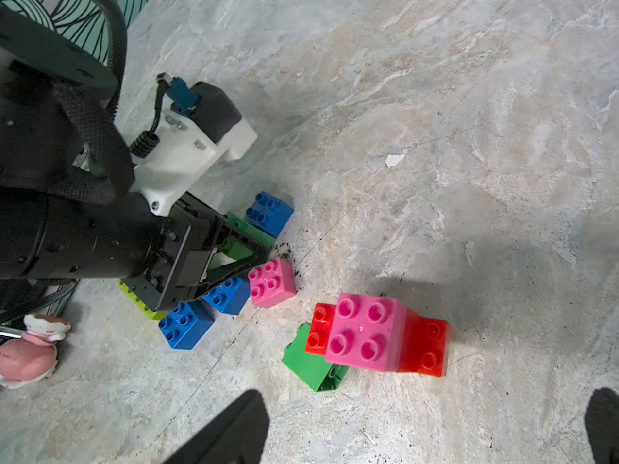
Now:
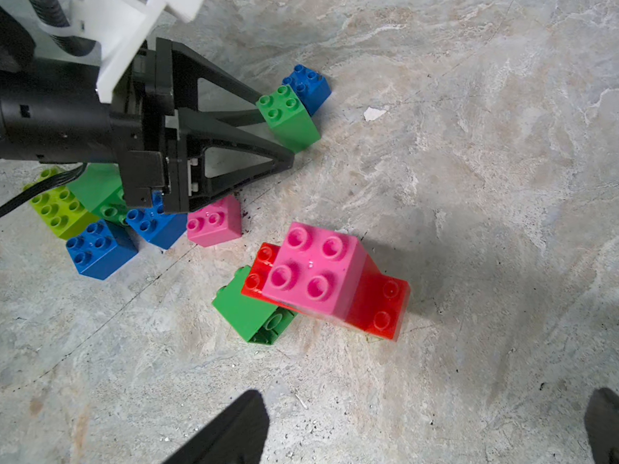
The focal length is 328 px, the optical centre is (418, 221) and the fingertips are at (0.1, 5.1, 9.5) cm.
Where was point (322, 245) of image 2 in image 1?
[368, 311]
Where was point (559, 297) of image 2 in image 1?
[597, 308]
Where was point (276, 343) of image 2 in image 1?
[340, 387]
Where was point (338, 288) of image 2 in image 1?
[387, 347]
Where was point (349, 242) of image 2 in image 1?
[390, 305]
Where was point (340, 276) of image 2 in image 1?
[387, 336]
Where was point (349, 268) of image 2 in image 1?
[393, 326]
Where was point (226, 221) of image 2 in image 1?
[282, 284]
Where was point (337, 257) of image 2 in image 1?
[382, 320]
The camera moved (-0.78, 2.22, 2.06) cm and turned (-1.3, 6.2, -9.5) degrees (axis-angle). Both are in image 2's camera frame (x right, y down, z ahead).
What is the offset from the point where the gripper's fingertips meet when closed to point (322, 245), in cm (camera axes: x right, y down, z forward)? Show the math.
Same point in image 1: (368, 311)
Lens distortion: small, but non-square pixels can throw off triangulation
Estimated depth ≈ 13.6 cm
Right of the camera = (x − centre x) × depth / focal length = (322 − 418) × 13.6 / 328 = -4.0 cm
Down from the camera = (y − centre y) × depth / focal length = (245 − 221) × 13.6 / 328 = 1.0 cm
From the fingertips = (right, down, depth) − fingertips = (-4.0, 1.0, 13.6) − (0.1, 5.1, 9.5) = (-4.1, -4.1, 4.1) cm
Between the fingers? no
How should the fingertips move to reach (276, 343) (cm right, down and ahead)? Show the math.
Same point in image 1: (340, 387)
Lens distortion: small, but non-square pixels can throw off triangulation
Estimated depth ≈ 23.7 cm
Right of the camera ≈ -10.3 cm
Down from the camera ≈ 8.3 cm
From the fingertips = (right, down, depth) − fingertips = (-10.3, 8.3, 23.7) − (0.1, 5.1, 9.5) = (-10.4, 3.2, 14.2) cm
Between the fingers? no
